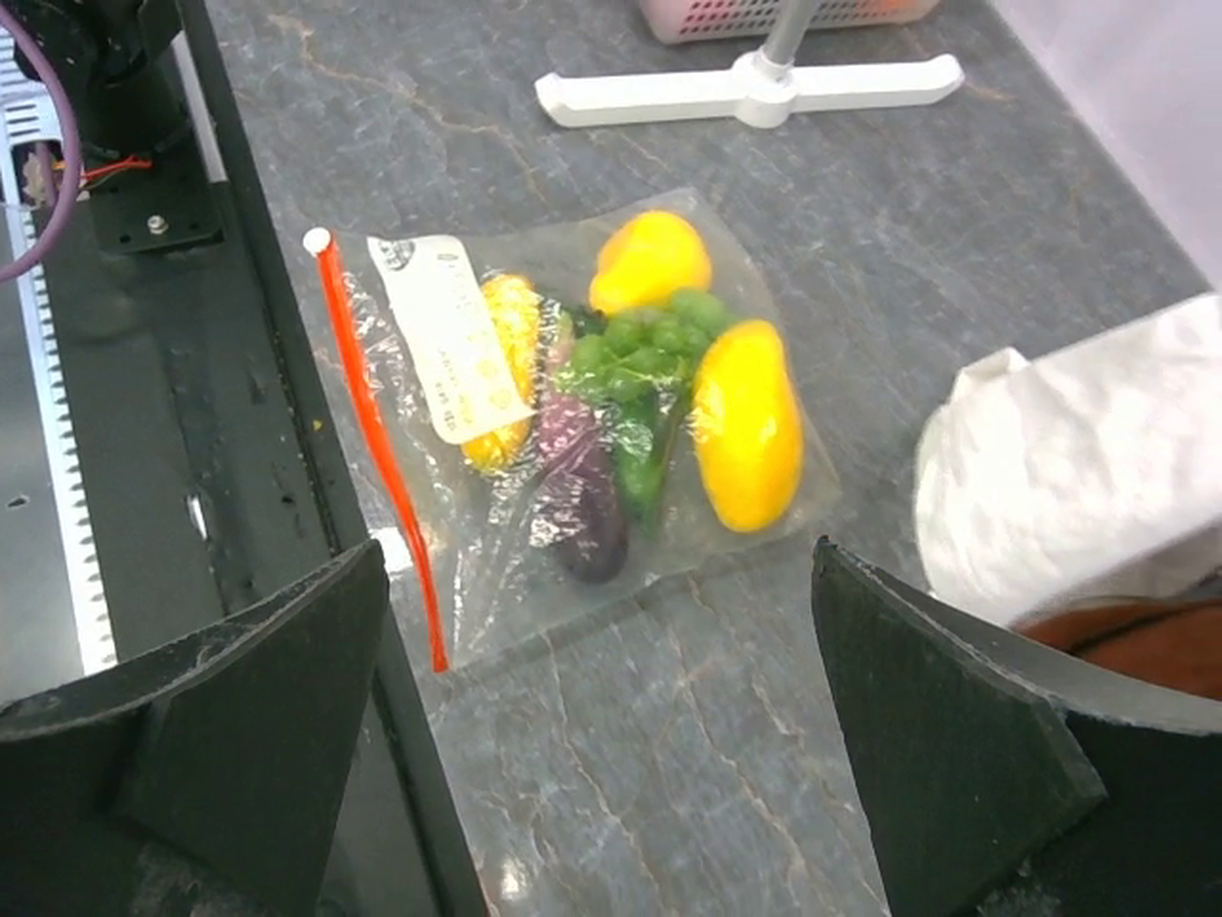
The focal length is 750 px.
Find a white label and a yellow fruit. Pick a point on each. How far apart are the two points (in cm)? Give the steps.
White label: pixel (440, 306), depth ≈ 40.6 cm
Yellow fruit: pixel (745, 402), depth ≈ 41.0 cm
Difference across the image ≈ 17.5 cm
Depth difference = 41.0 − 40.6 = 0.4 cm
Straight-line distance = √(difference across the image² + depth difference²) = √(17.5² + 0.4²) = 17.5 cm
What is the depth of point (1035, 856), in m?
0.073
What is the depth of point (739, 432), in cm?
41.1
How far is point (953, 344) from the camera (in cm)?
54.9
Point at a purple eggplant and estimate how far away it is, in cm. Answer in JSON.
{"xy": [579, 514], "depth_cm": 44.3}
